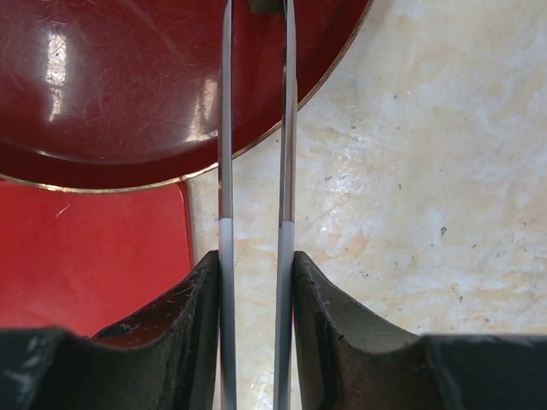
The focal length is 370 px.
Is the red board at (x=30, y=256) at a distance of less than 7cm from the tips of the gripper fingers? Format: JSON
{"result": false}

